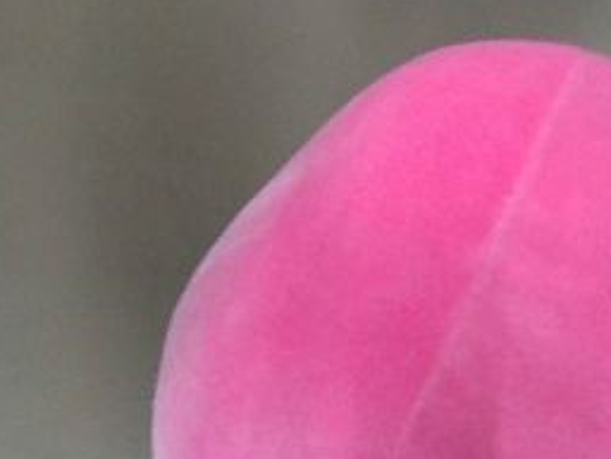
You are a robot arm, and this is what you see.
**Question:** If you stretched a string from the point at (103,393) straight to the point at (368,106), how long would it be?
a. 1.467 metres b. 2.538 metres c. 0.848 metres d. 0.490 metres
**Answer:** d

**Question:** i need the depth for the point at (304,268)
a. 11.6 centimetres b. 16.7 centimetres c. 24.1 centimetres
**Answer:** b

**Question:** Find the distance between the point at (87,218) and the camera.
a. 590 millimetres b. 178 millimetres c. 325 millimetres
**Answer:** a

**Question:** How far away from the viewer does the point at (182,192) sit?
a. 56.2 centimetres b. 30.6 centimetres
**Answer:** a

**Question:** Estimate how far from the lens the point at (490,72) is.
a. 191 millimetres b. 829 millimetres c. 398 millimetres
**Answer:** a

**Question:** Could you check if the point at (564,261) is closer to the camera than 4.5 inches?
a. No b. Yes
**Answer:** a

